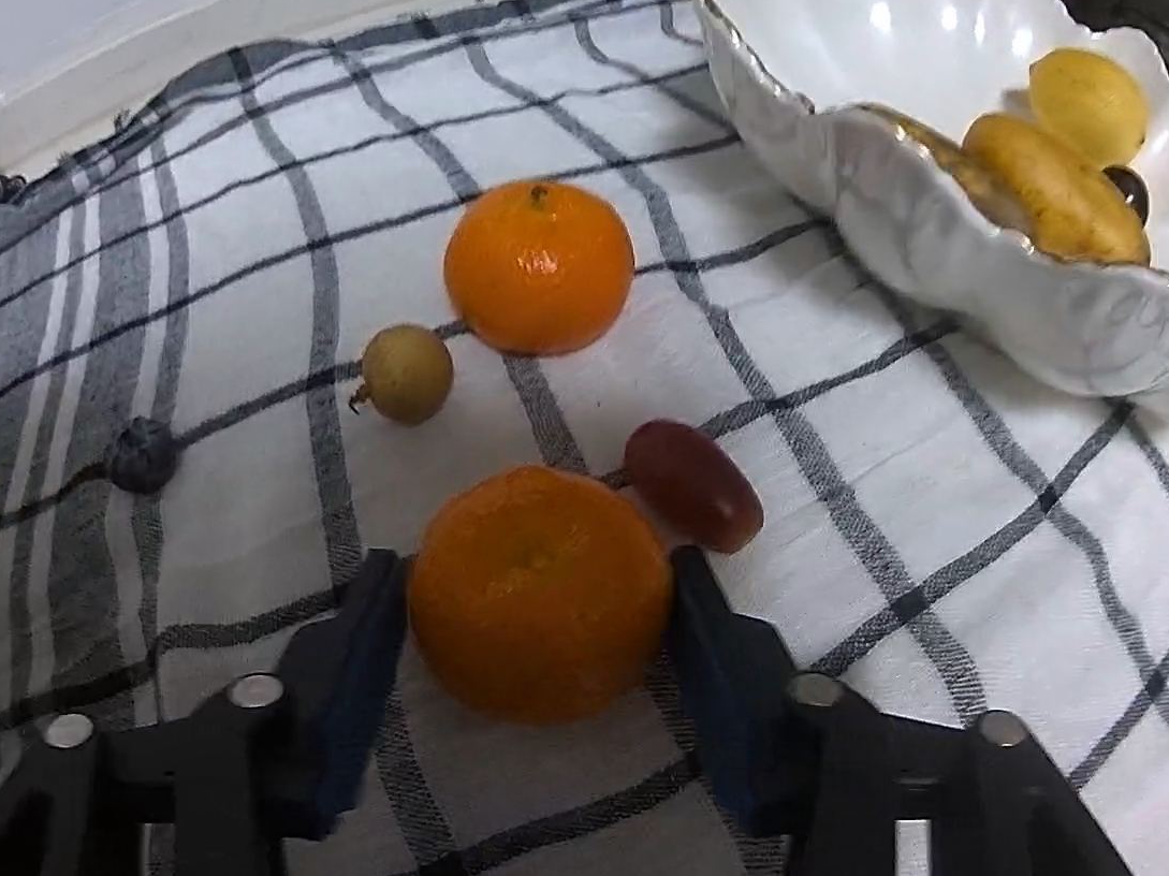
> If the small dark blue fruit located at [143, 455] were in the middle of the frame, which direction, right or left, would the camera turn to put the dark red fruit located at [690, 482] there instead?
Right
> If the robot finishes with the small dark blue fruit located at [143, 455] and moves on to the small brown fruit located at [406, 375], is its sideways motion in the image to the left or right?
Right
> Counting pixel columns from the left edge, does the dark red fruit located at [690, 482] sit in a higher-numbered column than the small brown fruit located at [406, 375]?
Yes
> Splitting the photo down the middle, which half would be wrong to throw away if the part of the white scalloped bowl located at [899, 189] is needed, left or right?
Right
